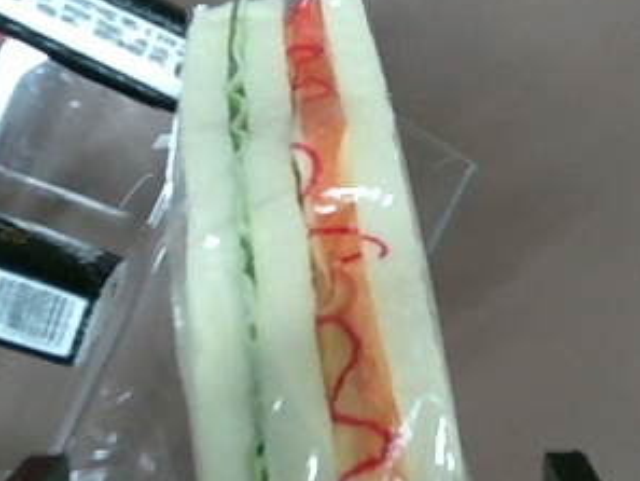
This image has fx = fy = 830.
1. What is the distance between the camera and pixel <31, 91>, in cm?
38 centimetres
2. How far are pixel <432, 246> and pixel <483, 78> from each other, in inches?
3 inches
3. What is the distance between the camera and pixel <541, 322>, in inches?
16 inches
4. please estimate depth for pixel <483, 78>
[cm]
39 centimetres
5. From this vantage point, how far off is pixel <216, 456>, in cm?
16 centimetres
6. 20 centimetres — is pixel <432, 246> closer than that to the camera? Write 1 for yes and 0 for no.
0
